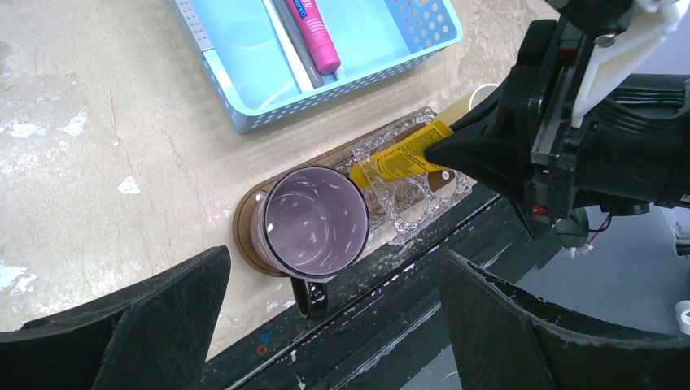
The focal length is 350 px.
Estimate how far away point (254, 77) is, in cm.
38.8
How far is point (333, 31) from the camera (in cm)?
43.9
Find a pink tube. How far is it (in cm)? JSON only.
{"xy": [312, 32], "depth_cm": 39.7}
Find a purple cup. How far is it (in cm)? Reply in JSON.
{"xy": [310, 218], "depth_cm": 35.6}
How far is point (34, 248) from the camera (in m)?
0.290
